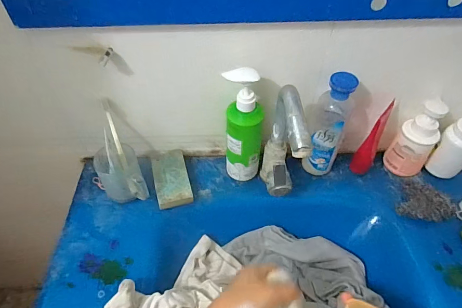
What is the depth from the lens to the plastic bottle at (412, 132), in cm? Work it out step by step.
Edge pixels: (441, 100), (394, 174)
Physical size parallel to the image plane ≈ 16.9 cm
Size in pixels = √((441 − 394)² + (174 − 100)²) = 88 px
Focal length ≈ 330 px
Distance from the camera = focal length × physical size / size in pixels = 330 × 16.9 / 88 = 63.4 cm
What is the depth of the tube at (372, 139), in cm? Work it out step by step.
Edge pixels: (392, 99), (361, 174)
Physical size parallel to the image plane ≈ 15.5 cm
Size in pixels = √((392 − 361)² + (174 − 99)²) = 81 px
Distance from the camera = focal length × physical size / size in pixels = 330 × 15.5 / 81 = 63.1 cm
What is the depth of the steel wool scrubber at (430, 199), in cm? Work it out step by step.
Edge pixels: (395, 208), (457, 208)
Physical size parallel to the image plane ≈ 11.5 cm
Size in pixels = 457 − 395 = 62 px
Distance from the camera = focal length × physical size / size in pixels = 330 × 11.5 / 62 = 61.2 cm
